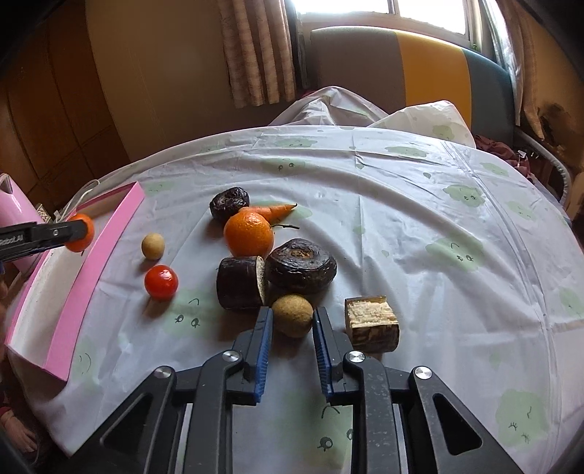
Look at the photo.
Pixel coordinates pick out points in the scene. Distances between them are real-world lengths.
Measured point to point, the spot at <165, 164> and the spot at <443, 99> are 1.118 m apart.
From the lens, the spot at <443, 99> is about 0.654 m away.
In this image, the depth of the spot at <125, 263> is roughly 0.203 m.
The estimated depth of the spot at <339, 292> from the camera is 0.151 m.
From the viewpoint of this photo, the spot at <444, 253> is 0.160 m away.
